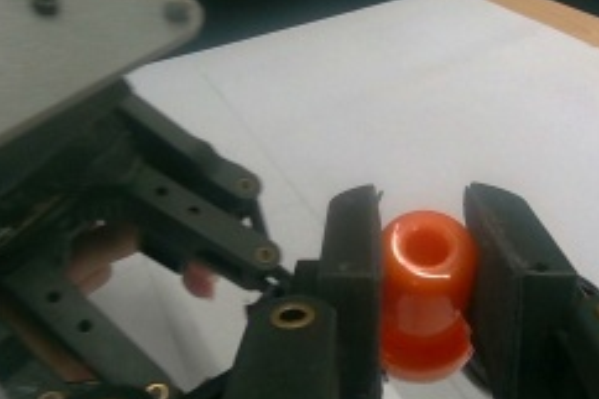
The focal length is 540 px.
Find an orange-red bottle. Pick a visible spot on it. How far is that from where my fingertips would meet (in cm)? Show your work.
Where the fingertips would meet: pixel (417, 231), depth ≈ 11.2 cm
Orange-red bottle: pixel (429, 244), depth ≈ 9.6 cm
Ahead = object depth - fingertip depth = 9.6 - 11.2 = -1.6 cm
Right of the fingertips ≈ 0.1 cm
Down from the fingertips ≈ 0.1 cm
Distance = √(ahead² + right² + down²) = √((-1.6)² + 0.1² + 0.1²) = 1.6 cm
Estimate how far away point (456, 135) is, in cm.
36.3
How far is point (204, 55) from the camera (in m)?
0.48
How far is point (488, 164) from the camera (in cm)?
33.5
